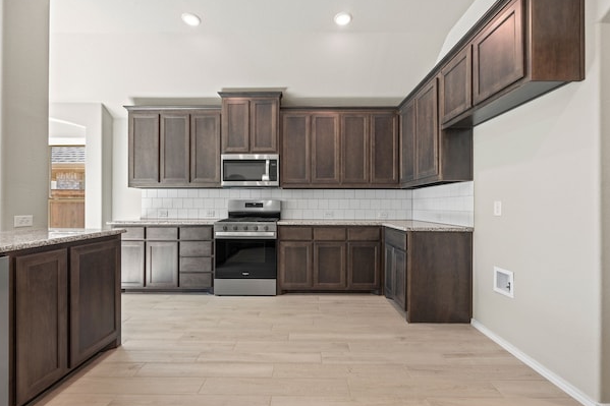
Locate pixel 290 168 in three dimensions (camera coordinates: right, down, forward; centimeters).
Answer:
(-19, -46, 455)

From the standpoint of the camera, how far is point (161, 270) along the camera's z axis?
4.26 meters

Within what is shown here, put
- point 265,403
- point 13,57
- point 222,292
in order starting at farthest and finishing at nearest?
point 222,292
point 13,57
point 265,403

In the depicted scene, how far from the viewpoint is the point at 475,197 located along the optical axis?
10.3 feet

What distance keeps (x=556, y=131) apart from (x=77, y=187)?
23.1 feet

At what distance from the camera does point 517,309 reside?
253 cm

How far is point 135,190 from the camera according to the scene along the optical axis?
4.93m

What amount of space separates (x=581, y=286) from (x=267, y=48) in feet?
12.0

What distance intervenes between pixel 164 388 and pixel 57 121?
439cm

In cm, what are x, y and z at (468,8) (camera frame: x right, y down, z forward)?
(158, -187, 329)

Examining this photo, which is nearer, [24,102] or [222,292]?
[24,102]

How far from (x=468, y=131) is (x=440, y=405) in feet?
7.65

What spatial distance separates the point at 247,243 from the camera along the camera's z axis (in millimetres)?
4233

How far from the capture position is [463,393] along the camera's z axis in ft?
6.67

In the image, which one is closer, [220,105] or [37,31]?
[37,31]

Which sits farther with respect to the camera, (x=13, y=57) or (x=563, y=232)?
(x=13, y=57)

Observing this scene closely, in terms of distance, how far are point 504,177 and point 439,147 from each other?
2.24ft

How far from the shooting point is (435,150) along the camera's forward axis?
3258mm

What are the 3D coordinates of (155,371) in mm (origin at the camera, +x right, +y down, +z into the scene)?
(-1000, 1129, 2278)

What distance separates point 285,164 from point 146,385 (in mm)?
3025

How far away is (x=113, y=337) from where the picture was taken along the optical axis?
102 inches

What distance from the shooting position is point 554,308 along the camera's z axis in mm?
2163

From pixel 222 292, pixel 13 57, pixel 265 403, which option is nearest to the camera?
pixel 265 403
